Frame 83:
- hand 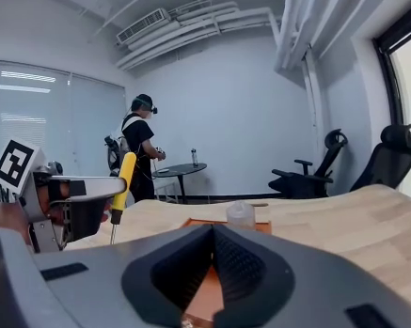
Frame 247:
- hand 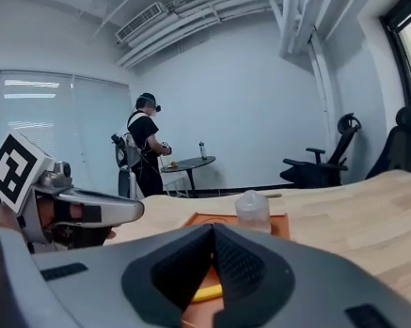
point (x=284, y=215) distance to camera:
0.9 feet.
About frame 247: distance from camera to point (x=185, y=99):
7.1 feet.
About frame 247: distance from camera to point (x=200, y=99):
6.8 feet.
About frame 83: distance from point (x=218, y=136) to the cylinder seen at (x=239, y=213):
6.3 feet.
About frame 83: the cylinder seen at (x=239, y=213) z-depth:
1.0 feet.
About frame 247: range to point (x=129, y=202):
0.5 feet.
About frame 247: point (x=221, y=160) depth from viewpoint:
7.3 feet.
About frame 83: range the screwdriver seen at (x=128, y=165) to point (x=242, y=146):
6.4 feet.
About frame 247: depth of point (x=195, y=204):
2.1 feet.
